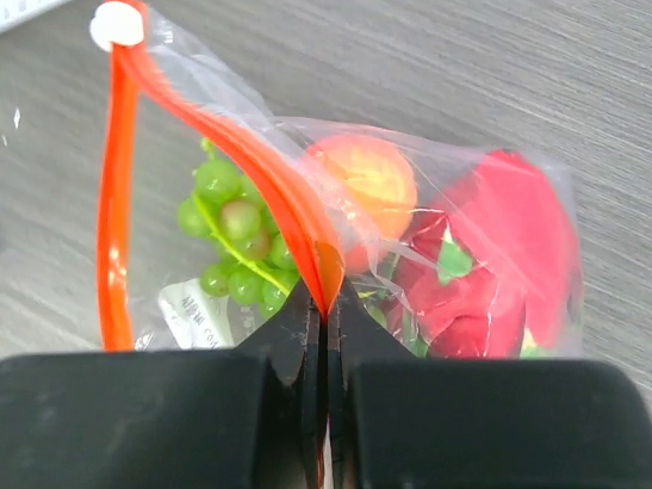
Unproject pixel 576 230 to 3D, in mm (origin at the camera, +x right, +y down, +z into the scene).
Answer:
(160, -9, 294)

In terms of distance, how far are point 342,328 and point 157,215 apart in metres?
0.24

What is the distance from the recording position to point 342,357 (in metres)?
0.08

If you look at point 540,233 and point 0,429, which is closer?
point 0,429

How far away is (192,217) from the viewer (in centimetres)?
20.0

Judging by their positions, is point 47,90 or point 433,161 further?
point 47,90

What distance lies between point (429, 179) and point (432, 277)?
0.290 ft

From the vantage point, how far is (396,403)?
33 mm

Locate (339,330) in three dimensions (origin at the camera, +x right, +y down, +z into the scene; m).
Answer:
(0.003, 0.018, 0.097)

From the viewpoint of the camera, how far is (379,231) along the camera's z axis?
21.4 centimetres

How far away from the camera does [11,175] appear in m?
0.32

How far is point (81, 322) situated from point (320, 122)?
204 mm

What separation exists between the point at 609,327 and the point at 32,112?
16.12 inches

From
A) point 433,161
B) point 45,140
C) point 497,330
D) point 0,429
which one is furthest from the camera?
point 45,140

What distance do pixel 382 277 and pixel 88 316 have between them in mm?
204

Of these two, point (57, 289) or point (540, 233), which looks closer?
point (540, 233)

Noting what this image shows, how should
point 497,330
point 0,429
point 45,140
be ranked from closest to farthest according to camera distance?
point 0,429 → point 497,330 → point 45,140

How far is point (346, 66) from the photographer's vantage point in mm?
315

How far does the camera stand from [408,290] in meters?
0.22

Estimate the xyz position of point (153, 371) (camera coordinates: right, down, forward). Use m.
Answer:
(-0.013, 0.009, 0.035)

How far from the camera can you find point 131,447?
0.03m

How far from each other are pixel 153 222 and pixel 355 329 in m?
0.25

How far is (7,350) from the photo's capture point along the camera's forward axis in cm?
30.7
